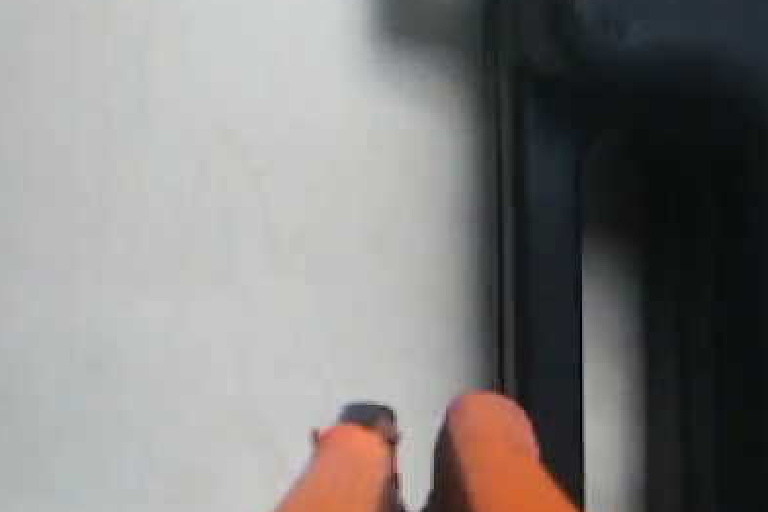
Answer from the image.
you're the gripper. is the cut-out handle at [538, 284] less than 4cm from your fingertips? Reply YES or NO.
NO
